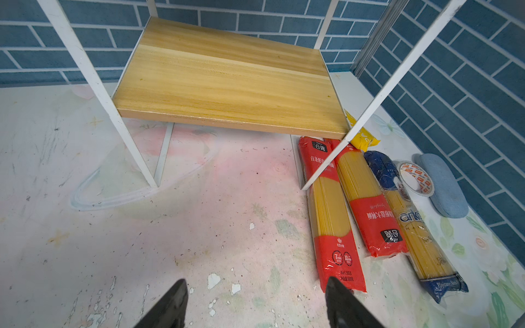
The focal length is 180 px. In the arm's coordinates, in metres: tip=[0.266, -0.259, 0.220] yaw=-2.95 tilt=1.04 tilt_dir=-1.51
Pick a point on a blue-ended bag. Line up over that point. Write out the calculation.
Blue-ended bag: pixel (412, 224)
Where the gripper would land: (225, 292)
Offset right in the picture ≈ 0.347 m
Offset up in the picture ≈ 0.105 m
Picture right, in the arm's axes = (cos(yaw), sin(yaw)) = (cos(-2.95), sin(-2.95)) = (-0.982, -0.190)
Picture up, in the arm's axes = (-sin(yaw), cos(yaw)) = (0.190, -0.982)
Move = offset right * picture right + offset up * picture up = 0.347 * (-0.982, -0.190) + 0.105 * (0.190, -0.982) = (-0.321, -0.169) m
Target = tip + move = (0.266, -0.259) + (-0.321, -0.169) = (-0.055, -0.428) m
Length of the move = sqrt((-0.321)^2 + (-0.169)^2) = 0.363 m
Lined up before the move (within 0.02 m)? 0.363 >= 0.02, so no
